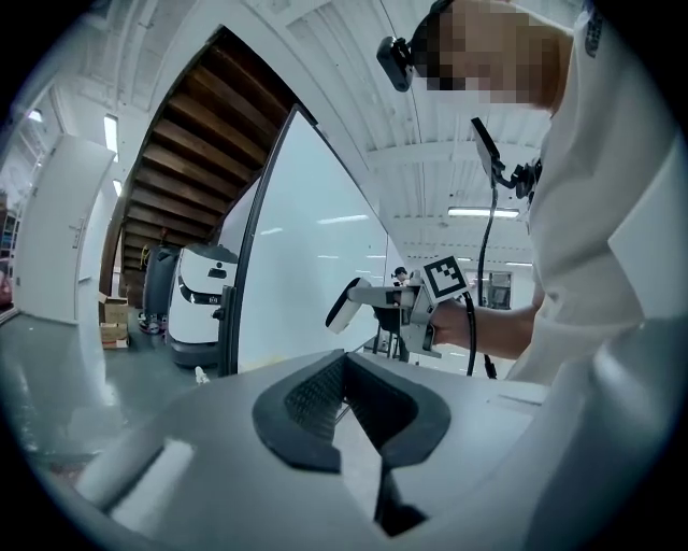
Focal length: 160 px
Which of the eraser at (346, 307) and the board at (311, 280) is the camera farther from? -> the board
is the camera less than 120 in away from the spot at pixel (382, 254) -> yes
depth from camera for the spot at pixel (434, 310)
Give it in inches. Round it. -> 9 in
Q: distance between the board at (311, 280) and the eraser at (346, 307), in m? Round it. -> 0.28 m
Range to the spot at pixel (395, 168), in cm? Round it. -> 204 cm
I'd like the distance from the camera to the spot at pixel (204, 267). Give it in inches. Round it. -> 44 in
